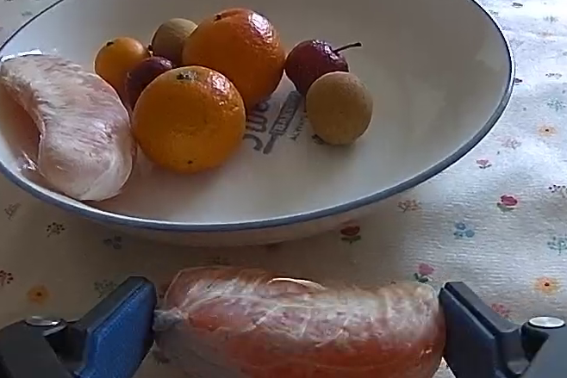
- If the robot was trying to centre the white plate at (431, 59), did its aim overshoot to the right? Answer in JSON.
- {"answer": "no"}
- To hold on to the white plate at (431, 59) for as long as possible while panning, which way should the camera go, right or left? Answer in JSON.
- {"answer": "right"}
